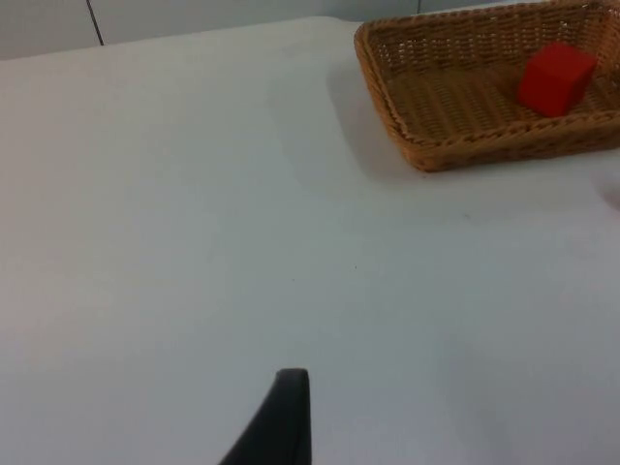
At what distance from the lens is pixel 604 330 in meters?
0.454

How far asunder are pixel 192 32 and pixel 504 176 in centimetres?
42.4

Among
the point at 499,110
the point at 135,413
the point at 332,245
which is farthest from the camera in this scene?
the point at 499,110

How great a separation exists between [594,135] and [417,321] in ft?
0.842

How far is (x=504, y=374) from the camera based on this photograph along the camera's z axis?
431 mm

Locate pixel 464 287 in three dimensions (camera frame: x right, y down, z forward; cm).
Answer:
(12.2, 3.6, 48.2)

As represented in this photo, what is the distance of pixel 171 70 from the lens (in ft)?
2.251

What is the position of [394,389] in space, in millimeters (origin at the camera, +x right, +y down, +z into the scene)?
(58, 104, 424)

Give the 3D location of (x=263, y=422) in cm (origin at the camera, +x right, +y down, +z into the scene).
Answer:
(-1.1, 3.7, 12.4)

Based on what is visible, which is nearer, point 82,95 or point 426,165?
point 426,165

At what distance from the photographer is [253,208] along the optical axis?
0.542m

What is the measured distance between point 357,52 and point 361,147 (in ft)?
0.324

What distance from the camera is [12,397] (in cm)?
42.2

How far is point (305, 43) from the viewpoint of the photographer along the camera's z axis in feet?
2.363

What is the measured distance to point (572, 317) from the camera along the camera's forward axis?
46.2 cm

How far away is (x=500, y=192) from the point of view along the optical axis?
21.71 inches

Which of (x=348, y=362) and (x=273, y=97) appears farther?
(x=273, y=97)

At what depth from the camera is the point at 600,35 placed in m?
0.650

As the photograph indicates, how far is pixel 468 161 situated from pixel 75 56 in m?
0.473

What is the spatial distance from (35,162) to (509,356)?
1.536 ft

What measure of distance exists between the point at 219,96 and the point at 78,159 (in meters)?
0.163

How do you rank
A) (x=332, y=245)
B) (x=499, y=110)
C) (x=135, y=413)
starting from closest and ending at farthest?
1. (x=135, y=413)
2. (x=332, y=245)
3. (x=499, y=110)
